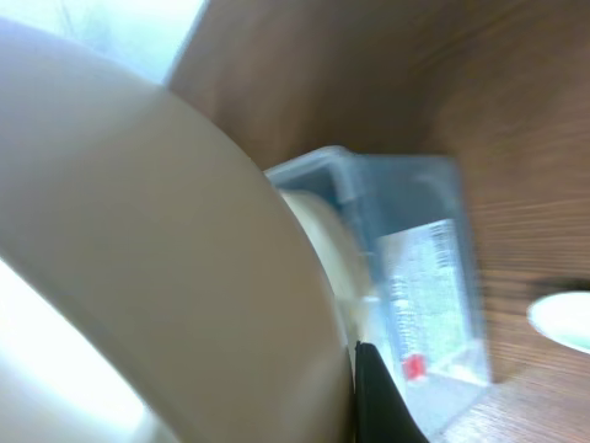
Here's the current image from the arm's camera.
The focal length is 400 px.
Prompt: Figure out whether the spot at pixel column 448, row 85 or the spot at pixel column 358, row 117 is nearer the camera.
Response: The spot at pixel column 448, row 85 is closer.

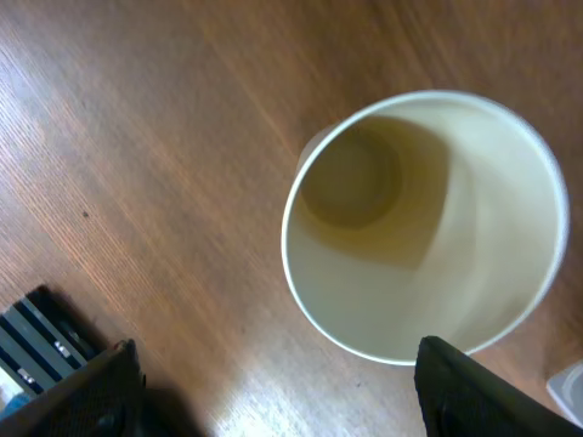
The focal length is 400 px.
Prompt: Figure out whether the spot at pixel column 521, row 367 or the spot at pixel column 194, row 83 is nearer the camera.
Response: The spot at pixel column 194, row 83 is closer.

